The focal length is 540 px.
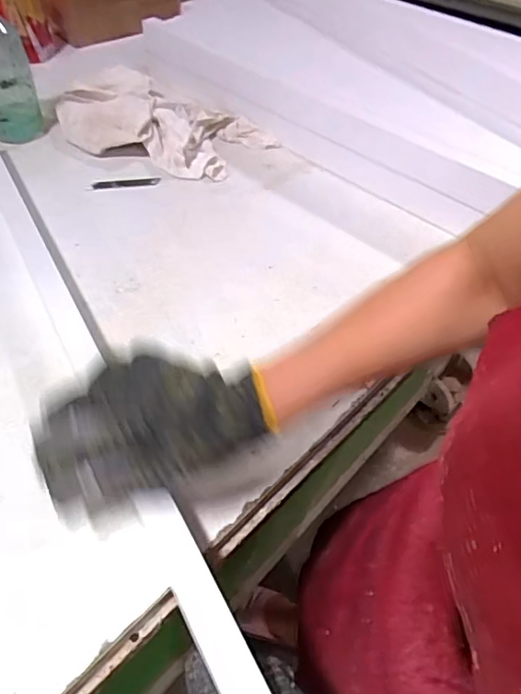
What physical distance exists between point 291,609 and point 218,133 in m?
0.926

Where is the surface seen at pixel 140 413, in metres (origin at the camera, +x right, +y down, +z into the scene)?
(-0.084, 0.046, 0.371)

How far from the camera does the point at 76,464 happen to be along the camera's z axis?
387 millimetres

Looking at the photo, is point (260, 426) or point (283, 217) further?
point (283, 217)

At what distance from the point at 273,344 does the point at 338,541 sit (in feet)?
0.755

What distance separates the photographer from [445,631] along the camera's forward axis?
33.3 centimetres

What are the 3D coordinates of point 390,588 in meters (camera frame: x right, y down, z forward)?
(0.094, 0.175, 0.396)

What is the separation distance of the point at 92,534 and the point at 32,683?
4.01 inches

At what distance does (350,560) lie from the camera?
53.1 cm

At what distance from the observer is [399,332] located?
15.06 inches

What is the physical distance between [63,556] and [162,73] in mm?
887

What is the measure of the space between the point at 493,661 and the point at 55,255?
0.588 m

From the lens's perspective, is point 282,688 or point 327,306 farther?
point 327,306

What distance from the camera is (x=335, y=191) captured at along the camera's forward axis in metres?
0.733

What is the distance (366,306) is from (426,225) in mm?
326

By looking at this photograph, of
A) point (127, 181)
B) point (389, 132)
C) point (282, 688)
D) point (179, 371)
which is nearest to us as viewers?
point (282, 688)

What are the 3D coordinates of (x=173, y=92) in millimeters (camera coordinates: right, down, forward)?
(-160, -468, 971)

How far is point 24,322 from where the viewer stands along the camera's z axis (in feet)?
1.853

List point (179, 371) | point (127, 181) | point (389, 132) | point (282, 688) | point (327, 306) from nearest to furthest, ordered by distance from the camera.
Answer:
point (282, 688) < point (179, 371) < point (327, 306) < point (389, 132) < point (127, 181)

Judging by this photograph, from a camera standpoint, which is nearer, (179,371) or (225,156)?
(179,371)

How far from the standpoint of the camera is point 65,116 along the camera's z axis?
85.4 centimetres

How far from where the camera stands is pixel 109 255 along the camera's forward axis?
2.115 feet

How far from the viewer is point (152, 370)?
40.4cm
